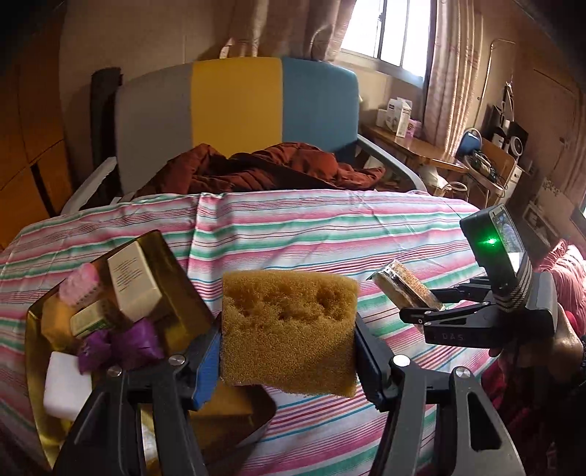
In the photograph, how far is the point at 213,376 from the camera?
0.260ft

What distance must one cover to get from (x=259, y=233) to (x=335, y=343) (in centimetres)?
30.2

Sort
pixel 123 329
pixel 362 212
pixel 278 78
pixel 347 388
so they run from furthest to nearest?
pixel 278 78, pixel 362 212, pixel 123 329, pixel 347 388

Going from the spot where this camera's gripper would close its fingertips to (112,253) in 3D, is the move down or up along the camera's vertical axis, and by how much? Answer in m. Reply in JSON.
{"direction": "up", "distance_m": 0.039}

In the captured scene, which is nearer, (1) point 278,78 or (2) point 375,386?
(2) point 375,386

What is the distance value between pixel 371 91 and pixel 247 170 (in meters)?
1.16

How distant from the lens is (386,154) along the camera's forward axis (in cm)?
84.4

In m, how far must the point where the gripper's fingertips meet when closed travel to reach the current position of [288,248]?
0.22

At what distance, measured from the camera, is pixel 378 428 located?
17.0cm

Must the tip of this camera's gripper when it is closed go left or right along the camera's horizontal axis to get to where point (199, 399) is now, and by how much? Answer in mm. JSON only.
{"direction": "left", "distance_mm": 30}

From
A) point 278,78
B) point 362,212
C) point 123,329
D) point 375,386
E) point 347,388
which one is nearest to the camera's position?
point 375,386

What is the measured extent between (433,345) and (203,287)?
0.33 metres

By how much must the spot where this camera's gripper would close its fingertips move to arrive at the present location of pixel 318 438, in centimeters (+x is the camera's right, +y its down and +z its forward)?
(3.0, 14.2, 3.3)

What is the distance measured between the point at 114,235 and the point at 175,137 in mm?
655

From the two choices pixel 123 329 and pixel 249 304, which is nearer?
pixel 249 304

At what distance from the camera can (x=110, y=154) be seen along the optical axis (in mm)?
742

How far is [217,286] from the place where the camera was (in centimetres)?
29.8

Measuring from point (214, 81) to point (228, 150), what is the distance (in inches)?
13.06

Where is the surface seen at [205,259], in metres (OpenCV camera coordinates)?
(-0.127, 0.005, 0.330)

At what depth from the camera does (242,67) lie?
0.69m

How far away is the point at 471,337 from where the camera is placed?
5.12 inches

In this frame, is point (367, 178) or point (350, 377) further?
point (367, 178)

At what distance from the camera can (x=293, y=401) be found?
0.19 metres

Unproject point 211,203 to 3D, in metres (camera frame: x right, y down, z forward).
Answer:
(-0.159, -0.110, 0.443)

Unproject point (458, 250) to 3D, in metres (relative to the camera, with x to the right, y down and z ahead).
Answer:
(0.386, -0.011, 0.406)

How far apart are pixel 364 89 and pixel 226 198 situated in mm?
1251

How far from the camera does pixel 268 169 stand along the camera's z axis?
0.56 metres
